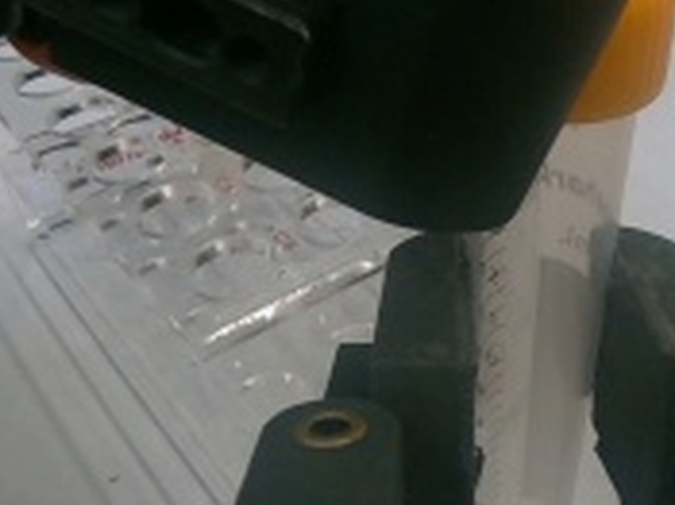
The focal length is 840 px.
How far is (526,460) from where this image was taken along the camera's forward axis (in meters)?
0.098

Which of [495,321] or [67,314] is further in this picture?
[67,314]

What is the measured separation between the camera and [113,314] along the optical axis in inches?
10.28

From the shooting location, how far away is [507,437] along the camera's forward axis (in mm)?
96

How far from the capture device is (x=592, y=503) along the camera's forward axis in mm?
192

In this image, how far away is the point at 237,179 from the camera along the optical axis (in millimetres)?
190

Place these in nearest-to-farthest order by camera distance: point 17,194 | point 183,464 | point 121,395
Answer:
point 183,464, point 121,395, point 17,194

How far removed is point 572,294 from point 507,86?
0.026m

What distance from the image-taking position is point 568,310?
0.083 meters

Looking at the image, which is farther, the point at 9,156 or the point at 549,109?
the point at 9,156

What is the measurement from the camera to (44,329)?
26.0 centimetres

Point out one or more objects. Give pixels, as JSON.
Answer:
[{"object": "orange screw cap", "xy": [630, 32]}]

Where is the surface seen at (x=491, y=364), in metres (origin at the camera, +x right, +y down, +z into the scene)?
(0.017, 0.012, 0.090)

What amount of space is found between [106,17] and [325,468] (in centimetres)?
3.8

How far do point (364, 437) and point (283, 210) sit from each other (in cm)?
11.4

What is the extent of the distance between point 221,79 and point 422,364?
0.028 meters

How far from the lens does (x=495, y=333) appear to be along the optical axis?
0.086 metres

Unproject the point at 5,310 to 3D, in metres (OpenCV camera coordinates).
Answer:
(-0.097, 0.018, 0.269)
